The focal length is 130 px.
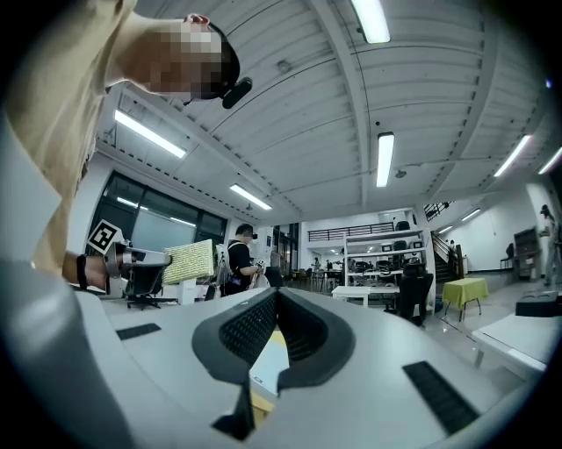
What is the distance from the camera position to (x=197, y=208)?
3.695 meters

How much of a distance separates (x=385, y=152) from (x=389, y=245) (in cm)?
210.8

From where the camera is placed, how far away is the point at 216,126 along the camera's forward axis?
1539mm

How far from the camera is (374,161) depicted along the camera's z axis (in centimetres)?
195.1

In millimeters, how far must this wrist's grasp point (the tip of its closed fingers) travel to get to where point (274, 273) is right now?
2691

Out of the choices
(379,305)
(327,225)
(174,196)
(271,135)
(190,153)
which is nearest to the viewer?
(271,135)

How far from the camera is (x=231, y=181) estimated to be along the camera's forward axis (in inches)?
113.09

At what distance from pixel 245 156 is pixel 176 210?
2.657 meters

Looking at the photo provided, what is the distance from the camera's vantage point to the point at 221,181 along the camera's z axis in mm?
2876

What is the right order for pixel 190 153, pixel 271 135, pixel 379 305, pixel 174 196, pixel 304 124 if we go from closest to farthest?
pixel 304 124, pixel 271 135, pixel 190 153, pixel 379 305, pixel 174 196

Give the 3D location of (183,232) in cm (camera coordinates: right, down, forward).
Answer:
(-273.1, 27.3, 325.3)

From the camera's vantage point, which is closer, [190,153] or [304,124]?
[304,124]

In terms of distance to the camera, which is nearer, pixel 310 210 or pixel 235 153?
pixel 235 153

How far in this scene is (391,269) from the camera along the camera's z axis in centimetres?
225.7

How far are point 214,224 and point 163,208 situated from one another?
63.40 inches

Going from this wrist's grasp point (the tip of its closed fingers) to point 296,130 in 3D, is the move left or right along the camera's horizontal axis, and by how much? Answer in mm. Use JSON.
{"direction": "right", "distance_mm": 229}

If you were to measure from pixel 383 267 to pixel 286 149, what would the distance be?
3048mm

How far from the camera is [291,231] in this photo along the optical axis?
20.886 ft

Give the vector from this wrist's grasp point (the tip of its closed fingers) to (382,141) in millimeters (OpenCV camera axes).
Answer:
(1237, -1038, 1113)

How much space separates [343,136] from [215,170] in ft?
7.950

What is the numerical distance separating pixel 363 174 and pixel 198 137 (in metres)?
2.691

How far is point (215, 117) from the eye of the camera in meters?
1.394

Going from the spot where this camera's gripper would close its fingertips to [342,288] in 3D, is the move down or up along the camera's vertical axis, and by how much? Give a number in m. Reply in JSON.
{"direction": "down", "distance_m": 1.189}

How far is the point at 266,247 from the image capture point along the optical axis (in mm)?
5109

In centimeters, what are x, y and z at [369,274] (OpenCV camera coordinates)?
(185.0, 106.2, 236.9)

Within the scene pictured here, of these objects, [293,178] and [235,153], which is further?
[293,178]

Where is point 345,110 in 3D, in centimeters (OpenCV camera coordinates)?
(79.9, -138.9, 123.9)
